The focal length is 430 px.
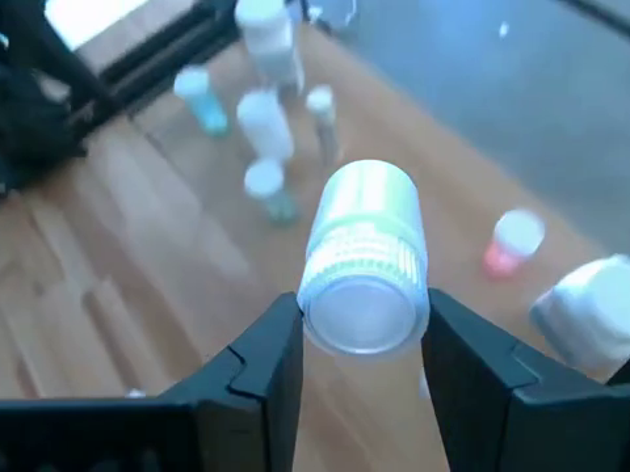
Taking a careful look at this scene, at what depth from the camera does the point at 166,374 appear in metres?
0.469

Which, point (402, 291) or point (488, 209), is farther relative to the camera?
point (488, 209)

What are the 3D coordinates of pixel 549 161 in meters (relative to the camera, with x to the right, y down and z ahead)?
(0.767, -0.242, 1.366)

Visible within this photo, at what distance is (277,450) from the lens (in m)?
0.073

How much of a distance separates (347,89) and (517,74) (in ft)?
4.653

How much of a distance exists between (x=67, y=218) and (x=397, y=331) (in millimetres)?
598

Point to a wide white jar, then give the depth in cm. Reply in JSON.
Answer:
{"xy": [609, 304], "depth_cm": 20.5}

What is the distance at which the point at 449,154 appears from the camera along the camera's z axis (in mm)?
347

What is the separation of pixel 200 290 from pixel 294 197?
0.210m

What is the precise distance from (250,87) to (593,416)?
16.21 inches

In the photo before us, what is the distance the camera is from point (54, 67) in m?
0.261

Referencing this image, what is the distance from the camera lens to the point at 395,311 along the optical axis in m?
0.094

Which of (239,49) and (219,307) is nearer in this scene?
(239,49)

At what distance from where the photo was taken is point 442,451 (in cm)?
39.5

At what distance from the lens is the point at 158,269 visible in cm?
52.2

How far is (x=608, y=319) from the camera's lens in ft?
0.661

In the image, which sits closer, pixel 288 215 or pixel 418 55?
pixel 288 215

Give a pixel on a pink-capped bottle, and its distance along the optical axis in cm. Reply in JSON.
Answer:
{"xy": [511, 243], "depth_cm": 24.8}

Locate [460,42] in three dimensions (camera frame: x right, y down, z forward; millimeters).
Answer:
(567, -755, 1637)

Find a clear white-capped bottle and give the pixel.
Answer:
[362,257]
